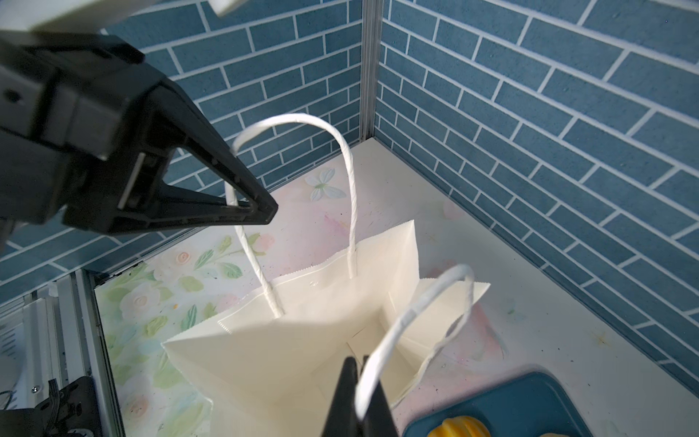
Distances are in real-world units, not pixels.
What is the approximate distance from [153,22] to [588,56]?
58.8cm

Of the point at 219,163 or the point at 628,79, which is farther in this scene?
the point at 628,79

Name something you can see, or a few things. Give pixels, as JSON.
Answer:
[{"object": "yellow ridged roll", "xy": [459, 429]}]

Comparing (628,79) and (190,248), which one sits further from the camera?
(190,248)

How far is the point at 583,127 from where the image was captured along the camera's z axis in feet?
1.15

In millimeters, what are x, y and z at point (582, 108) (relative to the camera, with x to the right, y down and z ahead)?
(315, -158, 343)

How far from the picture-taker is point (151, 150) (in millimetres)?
97

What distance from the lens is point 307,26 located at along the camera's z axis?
473mm

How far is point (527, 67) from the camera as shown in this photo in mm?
370

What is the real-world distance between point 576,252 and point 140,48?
76.2cm

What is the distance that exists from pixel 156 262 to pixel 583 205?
2.588ft

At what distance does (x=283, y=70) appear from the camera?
0.49 meters

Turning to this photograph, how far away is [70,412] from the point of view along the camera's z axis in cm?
35.6

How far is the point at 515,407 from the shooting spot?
14.85 inches

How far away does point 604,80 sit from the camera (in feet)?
1.03

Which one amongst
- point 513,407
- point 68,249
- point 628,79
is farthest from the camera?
point 68,249

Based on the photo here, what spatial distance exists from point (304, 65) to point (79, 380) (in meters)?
0.64

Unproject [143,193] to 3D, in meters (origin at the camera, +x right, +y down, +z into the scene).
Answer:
(-0.092, -0.014, 0.106)
